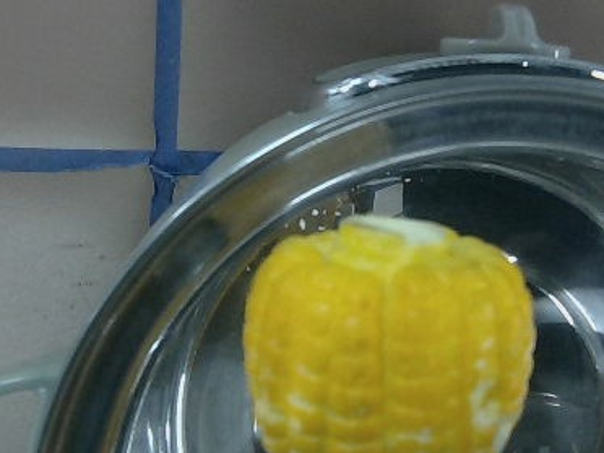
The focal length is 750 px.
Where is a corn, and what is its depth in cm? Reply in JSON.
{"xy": [392, 325], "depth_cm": 11.3}
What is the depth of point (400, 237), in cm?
12.7
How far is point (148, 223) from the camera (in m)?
0.31
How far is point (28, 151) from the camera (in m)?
0.31
